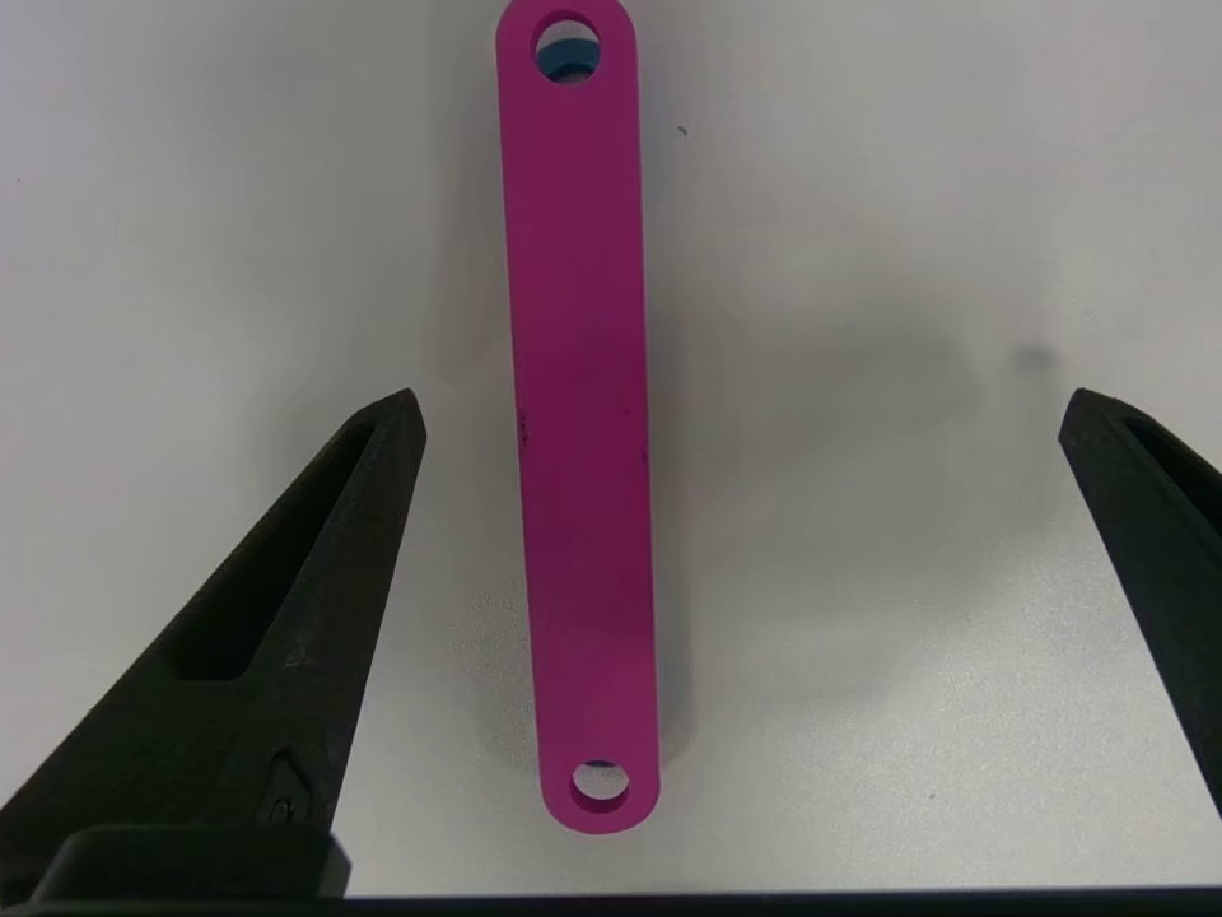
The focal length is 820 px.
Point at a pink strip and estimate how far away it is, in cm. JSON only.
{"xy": [581, 419], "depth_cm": 11.9}
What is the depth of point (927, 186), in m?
0.131
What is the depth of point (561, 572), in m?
0.124
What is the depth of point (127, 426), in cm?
13.7
